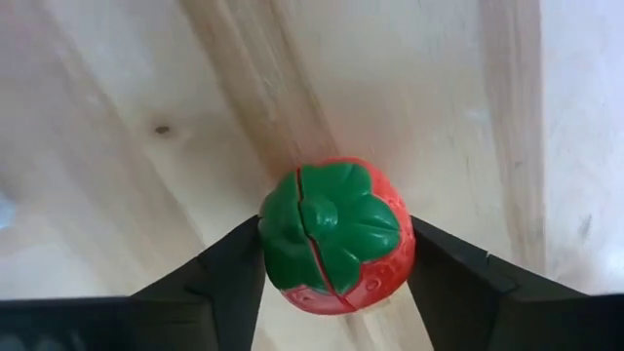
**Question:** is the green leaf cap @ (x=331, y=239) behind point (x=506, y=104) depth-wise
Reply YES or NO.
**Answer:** NO

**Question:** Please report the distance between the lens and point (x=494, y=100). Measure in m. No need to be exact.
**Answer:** 0.11 metres

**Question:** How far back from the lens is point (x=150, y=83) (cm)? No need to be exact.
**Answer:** 9 centimetres

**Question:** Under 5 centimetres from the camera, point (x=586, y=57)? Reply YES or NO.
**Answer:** NO

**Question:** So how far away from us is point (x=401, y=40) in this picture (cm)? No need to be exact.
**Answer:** 9 centimetres

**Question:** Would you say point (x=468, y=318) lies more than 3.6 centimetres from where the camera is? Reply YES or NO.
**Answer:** YES

